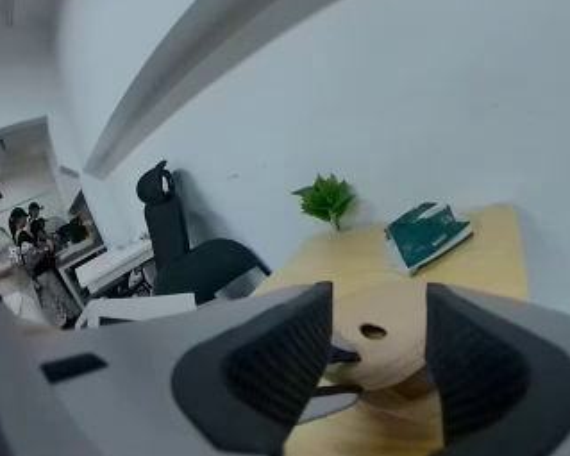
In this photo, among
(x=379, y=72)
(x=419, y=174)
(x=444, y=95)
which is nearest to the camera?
(x=444, y=95)

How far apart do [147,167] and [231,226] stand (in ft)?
2.71

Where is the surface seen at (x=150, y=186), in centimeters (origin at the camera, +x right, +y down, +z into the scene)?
(-66.7, -17.5, 135.0)

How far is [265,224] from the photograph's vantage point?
43.37 inches

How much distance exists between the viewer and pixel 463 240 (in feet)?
1.51

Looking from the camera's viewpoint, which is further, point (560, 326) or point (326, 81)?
point (326, 81)

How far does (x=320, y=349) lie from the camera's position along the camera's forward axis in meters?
0.11

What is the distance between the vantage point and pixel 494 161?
0.45 meters

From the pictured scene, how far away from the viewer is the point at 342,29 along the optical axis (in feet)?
1.72

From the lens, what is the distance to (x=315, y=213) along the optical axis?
80.9cm

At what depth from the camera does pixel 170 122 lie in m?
1.26

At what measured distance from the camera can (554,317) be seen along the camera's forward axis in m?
0.06

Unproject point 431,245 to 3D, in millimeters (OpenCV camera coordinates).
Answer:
(261, 44, 451)

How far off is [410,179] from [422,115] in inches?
6.66

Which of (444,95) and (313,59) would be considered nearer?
(444,95)

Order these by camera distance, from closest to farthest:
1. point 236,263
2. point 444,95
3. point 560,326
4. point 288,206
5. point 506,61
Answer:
point 560,326
point 506,61
point 444,95
point 288,206
point 236,263

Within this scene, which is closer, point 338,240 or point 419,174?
point 419,174

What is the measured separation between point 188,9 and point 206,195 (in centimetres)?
81.9

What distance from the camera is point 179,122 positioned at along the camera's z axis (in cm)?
120.0

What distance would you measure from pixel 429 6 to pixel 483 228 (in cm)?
49.4

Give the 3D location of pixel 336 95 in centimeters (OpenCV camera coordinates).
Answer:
(12.0, -33.5, 62.5)

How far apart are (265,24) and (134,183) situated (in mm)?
1724

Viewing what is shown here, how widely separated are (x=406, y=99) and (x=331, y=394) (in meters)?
0.57
